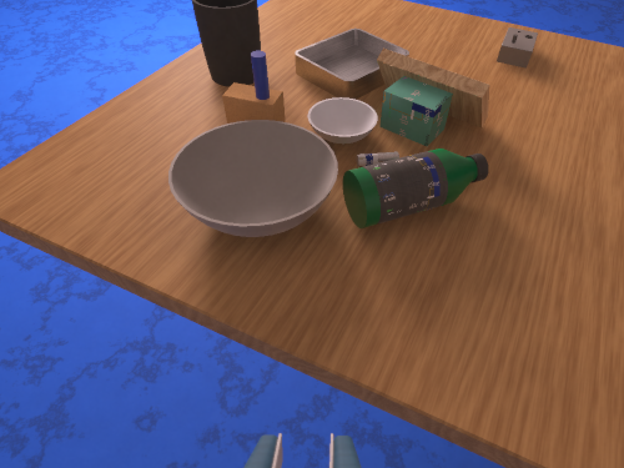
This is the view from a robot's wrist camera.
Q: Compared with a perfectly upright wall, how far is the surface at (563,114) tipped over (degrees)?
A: ~90°
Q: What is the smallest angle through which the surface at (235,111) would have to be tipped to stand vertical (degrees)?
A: ~0°
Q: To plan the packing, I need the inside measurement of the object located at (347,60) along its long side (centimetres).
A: ~13.0 centimetres
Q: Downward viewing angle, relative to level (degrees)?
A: ~47°
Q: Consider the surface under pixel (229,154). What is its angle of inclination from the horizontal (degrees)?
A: ~54°
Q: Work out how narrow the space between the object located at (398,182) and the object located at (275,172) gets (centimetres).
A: ~0.9 centimetres
